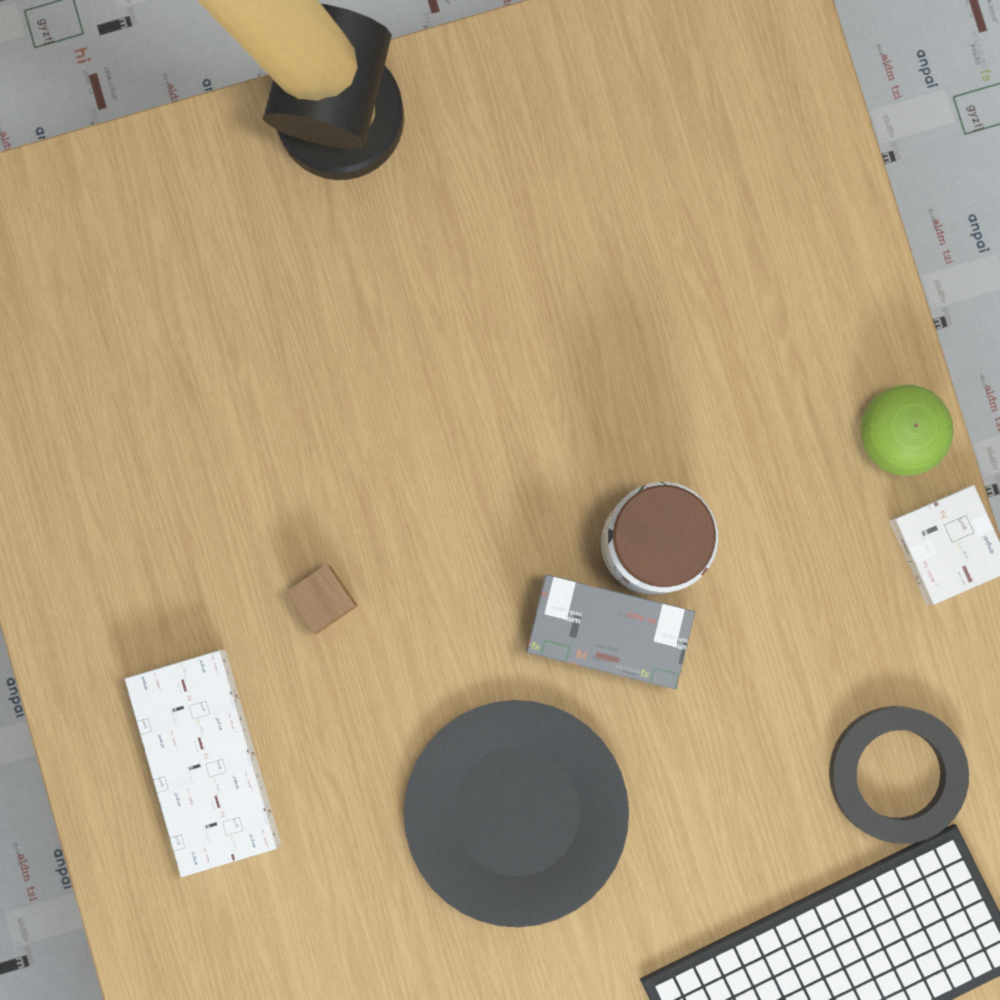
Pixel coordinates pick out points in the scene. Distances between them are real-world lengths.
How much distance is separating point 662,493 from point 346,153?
0.412 m

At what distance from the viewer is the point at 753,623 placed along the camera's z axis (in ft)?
5.631

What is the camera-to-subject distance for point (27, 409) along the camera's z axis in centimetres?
173.0

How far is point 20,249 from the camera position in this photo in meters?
1.740

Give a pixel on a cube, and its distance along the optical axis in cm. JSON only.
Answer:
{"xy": [321, 599], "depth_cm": 167.6}

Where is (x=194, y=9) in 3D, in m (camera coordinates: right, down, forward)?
(-0.418, -0.671, 2.710)

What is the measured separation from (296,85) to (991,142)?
56.36 inches

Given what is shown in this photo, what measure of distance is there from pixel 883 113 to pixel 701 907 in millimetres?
1372

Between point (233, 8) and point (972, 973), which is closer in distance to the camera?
point (233, 8)

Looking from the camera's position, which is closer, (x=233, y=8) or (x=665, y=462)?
(x=233, y=8)

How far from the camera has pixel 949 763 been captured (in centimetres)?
168.4

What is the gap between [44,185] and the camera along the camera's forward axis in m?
1.743

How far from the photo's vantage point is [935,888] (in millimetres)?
1684

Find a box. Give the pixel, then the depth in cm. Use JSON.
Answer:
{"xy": [610, 631], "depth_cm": 164.5}

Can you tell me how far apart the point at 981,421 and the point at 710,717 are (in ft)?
3.627

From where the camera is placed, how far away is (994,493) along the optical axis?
2.663m

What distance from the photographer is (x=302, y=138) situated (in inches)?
64.91

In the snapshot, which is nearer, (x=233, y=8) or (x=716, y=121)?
(x=233, y=8)

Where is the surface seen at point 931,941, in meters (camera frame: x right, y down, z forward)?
(0.367, 0.375, 1.684)
